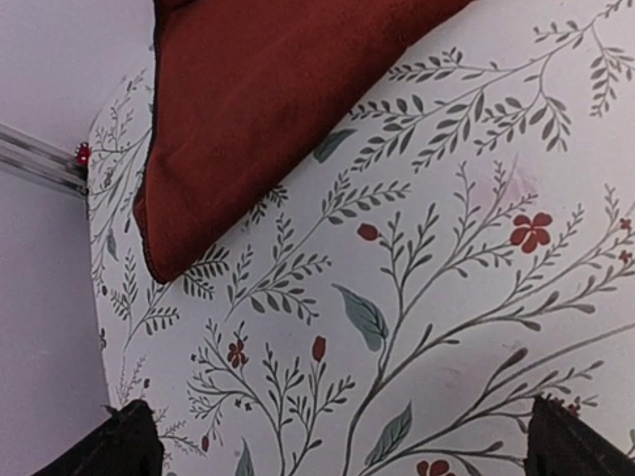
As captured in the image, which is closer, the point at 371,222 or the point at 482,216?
the point at 482,216

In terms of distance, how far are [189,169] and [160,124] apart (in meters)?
0.083

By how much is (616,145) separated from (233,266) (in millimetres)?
174

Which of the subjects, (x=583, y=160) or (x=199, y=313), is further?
(x=199, y=313)

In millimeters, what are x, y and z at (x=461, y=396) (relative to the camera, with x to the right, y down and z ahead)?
(47, 53, 136)

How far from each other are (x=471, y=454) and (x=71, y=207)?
0.439m

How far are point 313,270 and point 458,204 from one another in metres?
0.066

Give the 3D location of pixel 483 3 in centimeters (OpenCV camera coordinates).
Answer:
(7.1, -10.1, 16.4)

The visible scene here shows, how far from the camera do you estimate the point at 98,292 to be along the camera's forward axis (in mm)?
303

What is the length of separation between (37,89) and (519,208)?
1.371ft

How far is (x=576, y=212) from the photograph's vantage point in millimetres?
126

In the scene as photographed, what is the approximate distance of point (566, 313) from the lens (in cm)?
12.2

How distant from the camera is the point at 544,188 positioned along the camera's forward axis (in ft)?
0.443

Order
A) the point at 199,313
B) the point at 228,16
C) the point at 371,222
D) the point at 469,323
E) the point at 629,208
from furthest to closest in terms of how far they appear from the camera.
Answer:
the point at 228,16 → the point at 199,313 → the point at 371,222 → the point at 469,323 → the point at 629,208

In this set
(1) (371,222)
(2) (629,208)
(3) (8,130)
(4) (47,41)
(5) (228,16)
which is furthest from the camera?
(3) (8,130)

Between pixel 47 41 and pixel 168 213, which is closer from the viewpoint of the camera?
pixel 168 213

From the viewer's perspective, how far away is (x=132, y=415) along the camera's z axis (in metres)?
0.089

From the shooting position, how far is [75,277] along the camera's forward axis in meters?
0.384

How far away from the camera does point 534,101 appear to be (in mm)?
143

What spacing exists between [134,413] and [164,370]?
15.4 cm

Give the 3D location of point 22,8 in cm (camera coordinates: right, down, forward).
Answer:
(-25.3, -18.7, 28.6)

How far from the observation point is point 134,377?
0.823ft

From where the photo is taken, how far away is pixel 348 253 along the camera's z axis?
178 mm
